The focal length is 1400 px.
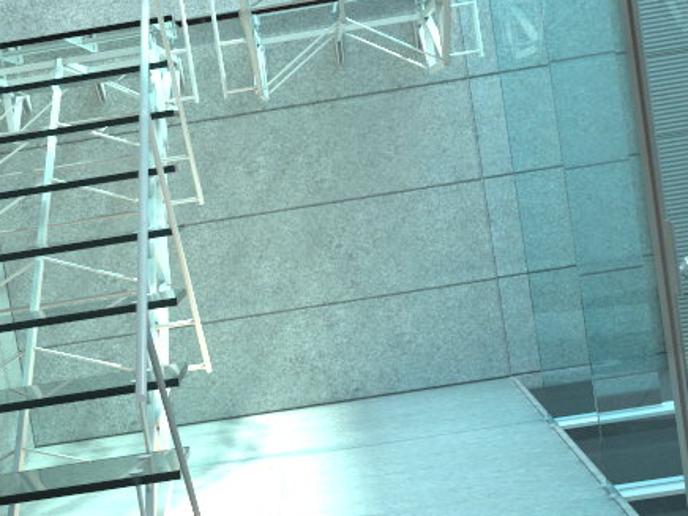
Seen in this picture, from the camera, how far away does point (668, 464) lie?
304 cm

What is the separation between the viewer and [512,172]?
186 inches

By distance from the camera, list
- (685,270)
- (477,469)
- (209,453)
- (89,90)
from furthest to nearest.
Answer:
(89,90) → (209,453) → (477,469) → (685,270)

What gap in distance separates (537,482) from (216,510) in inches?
38.1

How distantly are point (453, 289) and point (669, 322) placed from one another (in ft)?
9.49

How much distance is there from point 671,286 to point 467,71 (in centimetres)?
288

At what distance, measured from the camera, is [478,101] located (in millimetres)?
5311

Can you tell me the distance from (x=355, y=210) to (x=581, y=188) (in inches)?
85.1

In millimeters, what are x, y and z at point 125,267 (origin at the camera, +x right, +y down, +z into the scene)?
(-885, 38, 5622)

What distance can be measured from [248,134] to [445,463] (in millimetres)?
1780

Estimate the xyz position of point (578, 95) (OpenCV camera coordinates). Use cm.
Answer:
(56, -39, 340)

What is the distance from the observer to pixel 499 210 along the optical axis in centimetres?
520

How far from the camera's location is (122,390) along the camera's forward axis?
313cm

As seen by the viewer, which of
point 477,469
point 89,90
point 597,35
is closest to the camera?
point 597,35

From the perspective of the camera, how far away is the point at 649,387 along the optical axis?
3.11 metres

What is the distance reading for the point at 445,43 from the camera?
458 centimetres

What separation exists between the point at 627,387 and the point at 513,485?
2.62 ft

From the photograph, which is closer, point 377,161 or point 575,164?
point 575,164

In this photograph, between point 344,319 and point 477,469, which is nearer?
point 477,469

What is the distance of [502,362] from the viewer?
5.69 m

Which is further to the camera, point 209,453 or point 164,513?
point 209,453

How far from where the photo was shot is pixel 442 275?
5.66 metres

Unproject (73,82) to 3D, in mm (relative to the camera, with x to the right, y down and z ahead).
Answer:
(-829, -536, 4246)
